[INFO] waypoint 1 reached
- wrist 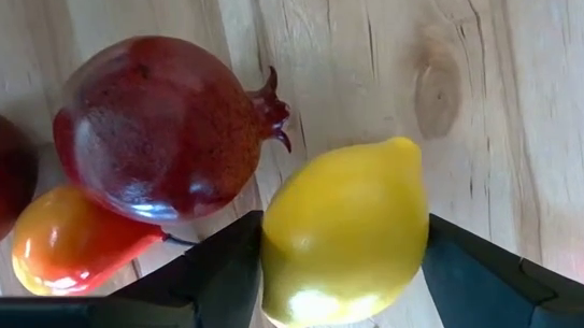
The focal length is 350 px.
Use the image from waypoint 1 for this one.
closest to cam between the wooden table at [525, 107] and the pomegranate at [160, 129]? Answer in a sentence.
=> Measured from the camera, the closer of the wooden table at [525, 107] and the pomegranate at [160, 129] is the pomegranate.
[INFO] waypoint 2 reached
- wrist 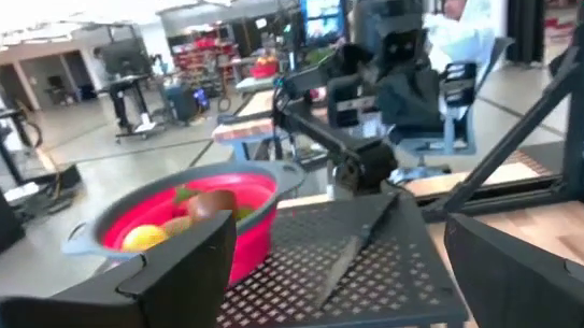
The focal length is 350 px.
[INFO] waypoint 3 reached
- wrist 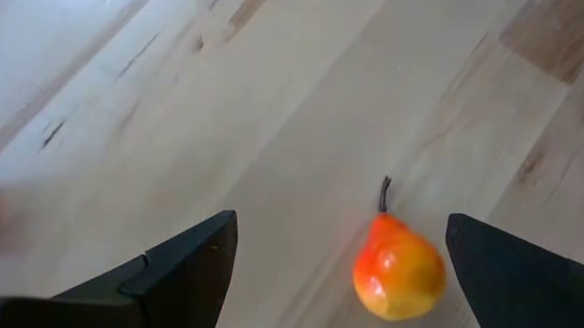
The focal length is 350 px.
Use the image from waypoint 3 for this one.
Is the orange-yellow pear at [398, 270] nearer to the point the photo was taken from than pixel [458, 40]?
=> Yes
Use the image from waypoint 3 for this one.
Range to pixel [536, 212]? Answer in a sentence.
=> The camera's distance to pixel [536, 212] comes out to 13.3 cm.
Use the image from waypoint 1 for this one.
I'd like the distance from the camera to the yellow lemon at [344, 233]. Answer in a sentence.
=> The image puts the yellow lemon at [344, 233] at a depth of 8.1 cm.
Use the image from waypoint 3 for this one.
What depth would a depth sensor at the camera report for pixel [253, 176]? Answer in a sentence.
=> From the lens, pixel [253, 176] is about 14.2 cm away.
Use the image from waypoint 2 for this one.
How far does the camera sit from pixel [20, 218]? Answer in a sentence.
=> Seen from the camera, pixel [20, 218] lies at a depth of 332.1 cm.
